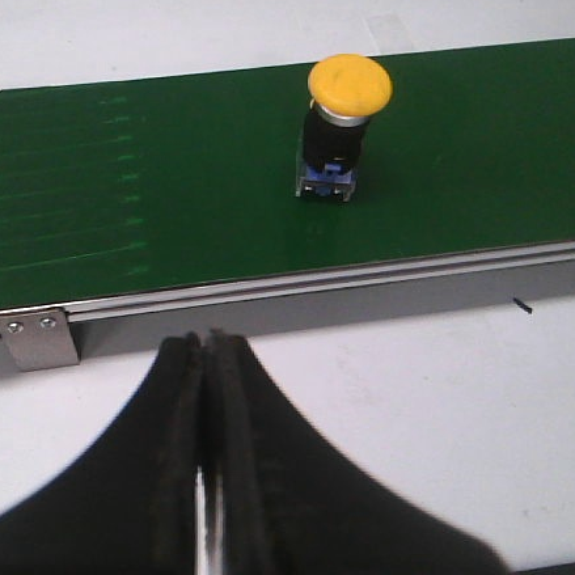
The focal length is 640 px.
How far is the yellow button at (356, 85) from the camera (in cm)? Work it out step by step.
True size ≈ 3.8 cm
Edge pixels: (308, 85), (390, 85)
Size in the image = 390 - 308 = 82 px
Depth = focal length · true size / size in the image = 640 · 3.8 / 82 = 29.7 cm
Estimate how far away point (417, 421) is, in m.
0.360
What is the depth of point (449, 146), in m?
0.378
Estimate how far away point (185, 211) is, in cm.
34.6
